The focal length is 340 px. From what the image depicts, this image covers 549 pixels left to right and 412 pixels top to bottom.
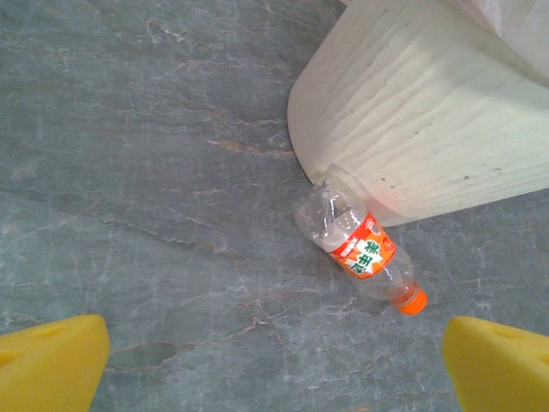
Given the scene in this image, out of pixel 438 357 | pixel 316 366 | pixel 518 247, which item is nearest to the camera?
pixel 316 366

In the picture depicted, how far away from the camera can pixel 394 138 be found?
25.3cm

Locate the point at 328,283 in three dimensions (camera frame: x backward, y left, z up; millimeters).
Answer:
(-327, -56, -74)

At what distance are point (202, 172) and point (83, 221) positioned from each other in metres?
0.10

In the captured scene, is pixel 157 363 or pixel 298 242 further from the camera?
pixel 298 242

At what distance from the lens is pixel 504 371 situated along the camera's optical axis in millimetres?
71

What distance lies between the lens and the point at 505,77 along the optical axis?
0.577ft

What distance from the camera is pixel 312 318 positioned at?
0.31 m

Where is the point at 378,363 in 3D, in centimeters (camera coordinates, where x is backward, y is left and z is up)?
(-32.5, -10.5, -15.2)

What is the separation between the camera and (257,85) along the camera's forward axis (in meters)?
0.36

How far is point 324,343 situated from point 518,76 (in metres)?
0.25

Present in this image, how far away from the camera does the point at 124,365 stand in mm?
232

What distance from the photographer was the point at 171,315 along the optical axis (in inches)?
10.05

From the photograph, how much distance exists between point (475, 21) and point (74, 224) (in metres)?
0.28

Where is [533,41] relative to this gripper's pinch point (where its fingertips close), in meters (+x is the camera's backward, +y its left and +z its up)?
(-0.063, -0.122, 0.112)

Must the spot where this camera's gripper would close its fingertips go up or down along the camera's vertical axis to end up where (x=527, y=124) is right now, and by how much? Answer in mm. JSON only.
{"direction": "up", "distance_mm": 80}

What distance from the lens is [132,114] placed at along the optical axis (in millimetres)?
290

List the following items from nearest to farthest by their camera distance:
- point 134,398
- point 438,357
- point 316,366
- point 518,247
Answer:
point 134,398, point 316,366, point 438,357, point 518,247

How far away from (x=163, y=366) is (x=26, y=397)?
0.20 meters

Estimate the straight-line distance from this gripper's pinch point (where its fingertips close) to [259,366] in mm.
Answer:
203

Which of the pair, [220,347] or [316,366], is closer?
[220,347]

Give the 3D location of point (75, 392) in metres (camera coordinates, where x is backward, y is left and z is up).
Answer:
(-0.080, 0.047, -0.045)

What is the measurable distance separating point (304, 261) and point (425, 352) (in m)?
0.17

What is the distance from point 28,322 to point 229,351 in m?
0.14

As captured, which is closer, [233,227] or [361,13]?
[361,13]

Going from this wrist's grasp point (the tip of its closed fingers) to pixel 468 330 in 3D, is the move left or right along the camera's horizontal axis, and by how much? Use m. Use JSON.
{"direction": "right", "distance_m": 0.048}

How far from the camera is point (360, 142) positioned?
28.1cm
